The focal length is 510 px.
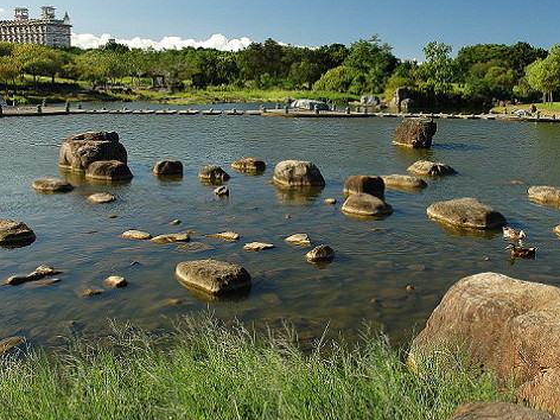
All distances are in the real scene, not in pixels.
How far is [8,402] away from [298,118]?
6870 cm

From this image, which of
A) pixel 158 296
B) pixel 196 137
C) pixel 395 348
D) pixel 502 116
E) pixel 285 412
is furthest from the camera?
pixel 502 116

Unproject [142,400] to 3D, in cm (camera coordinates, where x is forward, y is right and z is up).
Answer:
(645, -163, -229)

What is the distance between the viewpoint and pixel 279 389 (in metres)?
5.58

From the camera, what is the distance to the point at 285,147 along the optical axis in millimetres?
43391

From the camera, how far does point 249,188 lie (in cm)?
2606

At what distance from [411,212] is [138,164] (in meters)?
19.7

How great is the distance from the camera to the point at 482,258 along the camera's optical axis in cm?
1544

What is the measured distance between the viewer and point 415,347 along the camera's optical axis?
9340 millimetres

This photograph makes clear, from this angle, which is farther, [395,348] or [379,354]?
[395,348]

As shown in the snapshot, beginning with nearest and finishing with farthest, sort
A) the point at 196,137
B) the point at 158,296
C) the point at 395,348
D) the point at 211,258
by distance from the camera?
the point at 395,348
the point at 158,296
the point at 211,258
the point at 196,137

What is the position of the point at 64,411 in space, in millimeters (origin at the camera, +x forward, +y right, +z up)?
(5712, -2241, -2105)

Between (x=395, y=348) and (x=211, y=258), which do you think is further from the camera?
(x=211, y=258)

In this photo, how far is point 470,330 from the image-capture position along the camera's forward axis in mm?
8286

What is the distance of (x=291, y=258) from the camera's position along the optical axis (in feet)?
51.1

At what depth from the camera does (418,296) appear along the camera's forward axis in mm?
12682

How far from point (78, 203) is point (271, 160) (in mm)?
15364

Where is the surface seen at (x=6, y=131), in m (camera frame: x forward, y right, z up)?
(50.69, -25.54, 7.48)

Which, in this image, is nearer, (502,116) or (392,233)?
(392,233)

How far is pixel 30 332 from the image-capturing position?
37.4 ft

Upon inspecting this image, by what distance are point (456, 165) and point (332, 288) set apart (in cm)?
2375

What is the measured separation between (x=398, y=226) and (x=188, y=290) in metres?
8.91

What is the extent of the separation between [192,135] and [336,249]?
37.1 m
